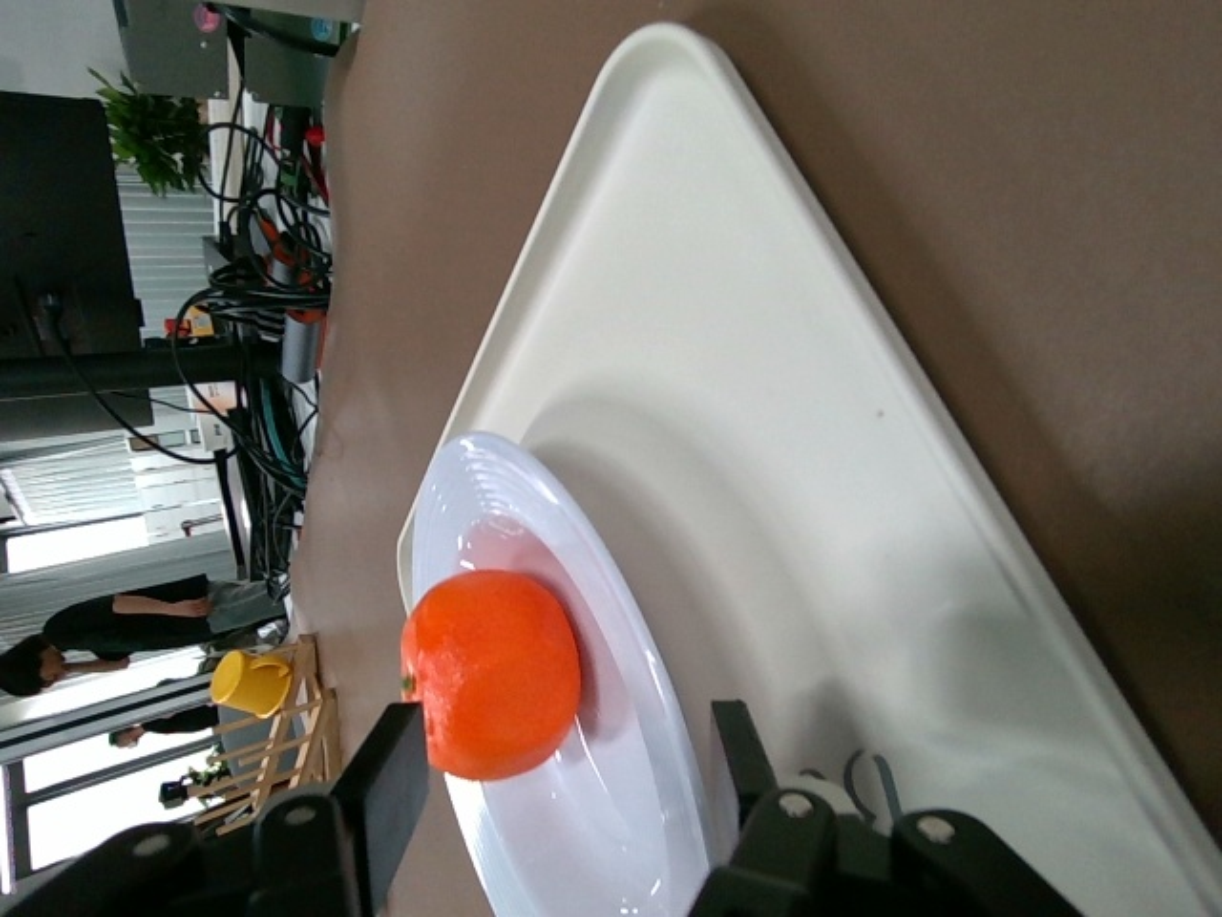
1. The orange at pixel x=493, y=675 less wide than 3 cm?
No
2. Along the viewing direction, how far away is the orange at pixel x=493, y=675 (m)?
Roughly 0.231 m.
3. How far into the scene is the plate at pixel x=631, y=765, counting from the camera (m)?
0.240 m.
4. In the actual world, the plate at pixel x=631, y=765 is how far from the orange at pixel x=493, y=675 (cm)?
Estimated: 5.4 cm.
